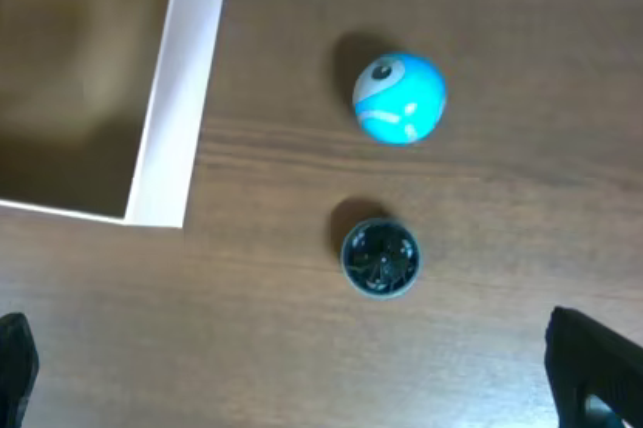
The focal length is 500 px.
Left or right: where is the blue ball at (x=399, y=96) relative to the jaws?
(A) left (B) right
B
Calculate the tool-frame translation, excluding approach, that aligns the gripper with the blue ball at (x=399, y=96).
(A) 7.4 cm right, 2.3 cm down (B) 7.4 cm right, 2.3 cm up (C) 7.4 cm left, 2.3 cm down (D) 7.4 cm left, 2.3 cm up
A
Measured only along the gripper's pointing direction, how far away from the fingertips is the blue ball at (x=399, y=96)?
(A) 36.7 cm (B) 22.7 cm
B
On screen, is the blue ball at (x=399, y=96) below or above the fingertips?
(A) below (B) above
B
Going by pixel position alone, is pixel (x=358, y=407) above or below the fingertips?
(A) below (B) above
A
